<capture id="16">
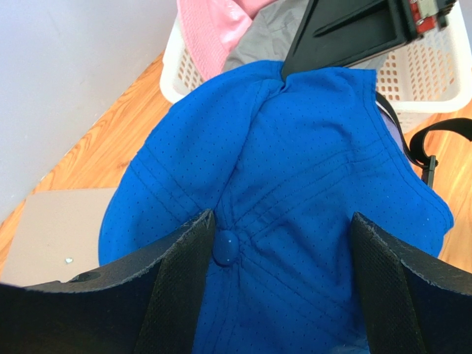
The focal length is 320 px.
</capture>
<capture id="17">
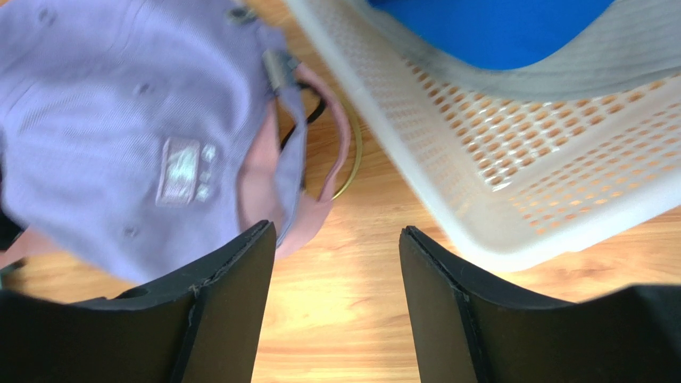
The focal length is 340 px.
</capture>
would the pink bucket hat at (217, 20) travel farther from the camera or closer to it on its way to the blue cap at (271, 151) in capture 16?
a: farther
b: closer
b
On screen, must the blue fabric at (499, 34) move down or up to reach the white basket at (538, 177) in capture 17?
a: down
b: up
a
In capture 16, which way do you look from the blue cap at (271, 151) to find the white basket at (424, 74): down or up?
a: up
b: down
a
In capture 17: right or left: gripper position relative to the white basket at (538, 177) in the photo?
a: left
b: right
a
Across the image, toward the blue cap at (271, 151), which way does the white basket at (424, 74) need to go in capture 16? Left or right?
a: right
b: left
b
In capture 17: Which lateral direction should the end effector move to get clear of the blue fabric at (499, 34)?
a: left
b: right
a
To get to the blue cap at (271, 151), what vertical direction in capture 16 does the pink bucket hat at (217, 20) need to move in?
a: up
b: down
b
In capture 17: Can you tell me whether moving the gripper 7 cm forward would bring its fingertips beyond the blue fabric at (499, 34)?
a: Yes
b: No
b
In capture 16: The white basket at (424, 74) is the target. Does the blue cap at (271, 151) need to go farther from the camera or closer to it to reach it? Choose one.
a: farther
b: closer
a
